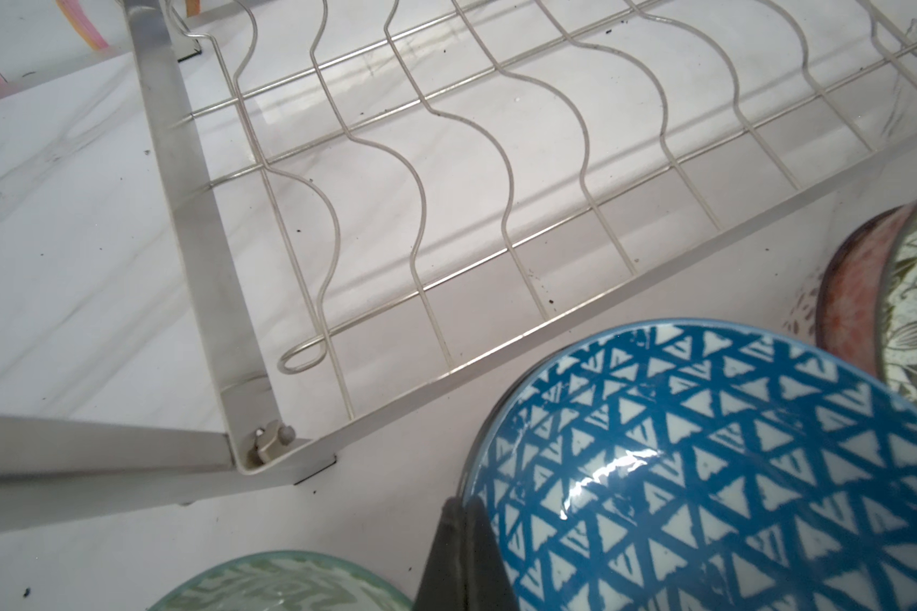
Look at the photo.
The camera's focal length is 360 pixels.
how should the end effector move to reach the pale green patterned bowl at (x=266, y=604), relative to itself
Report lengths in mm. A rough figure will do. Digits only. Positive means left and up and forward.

[+68, -53, +10]

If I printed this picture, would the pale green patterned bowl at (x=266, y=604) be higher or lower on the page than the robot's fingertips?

lower

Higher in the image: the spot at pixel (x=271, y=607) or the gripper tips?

the gripper tips

